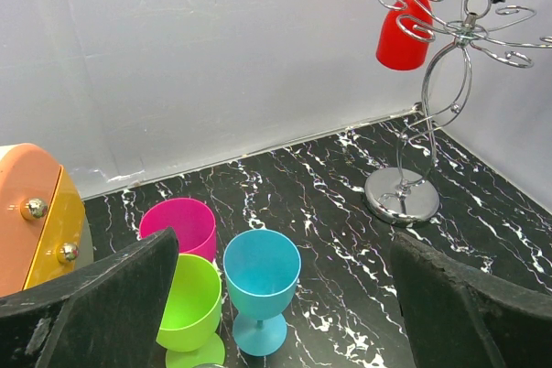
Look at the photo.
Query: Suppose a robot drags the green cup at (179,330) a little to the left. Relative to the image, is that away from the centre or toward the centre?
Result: away from the centre
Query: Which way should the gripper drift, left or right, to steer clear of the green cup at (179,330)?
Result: right
